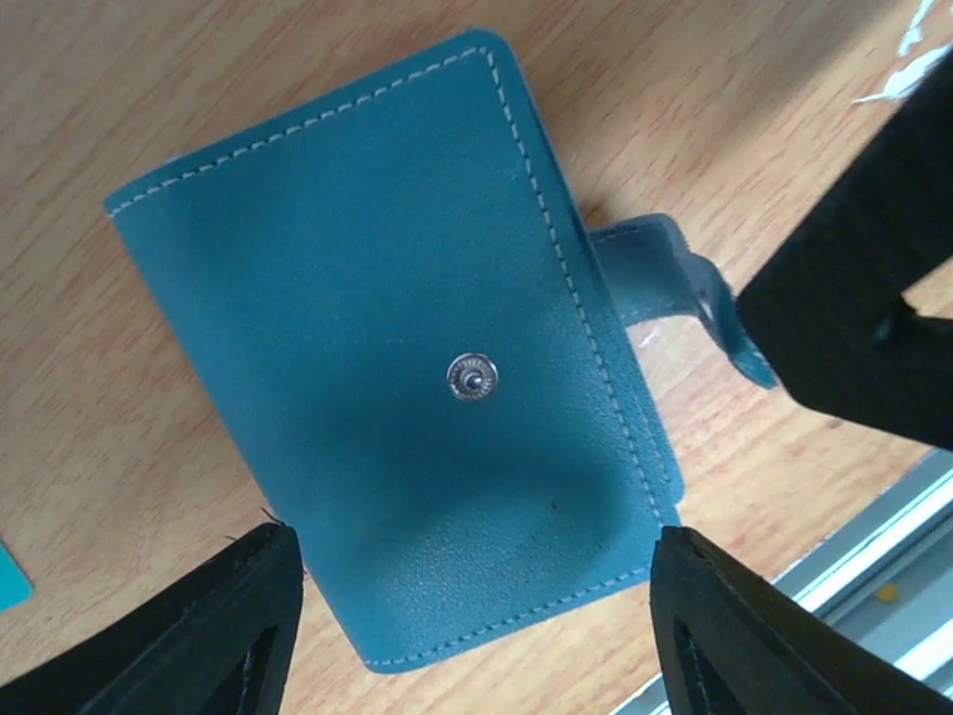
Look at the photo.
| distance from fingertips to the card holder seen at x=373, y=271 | 2 inches |
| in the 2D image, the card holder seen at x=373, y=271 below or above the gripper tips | above |
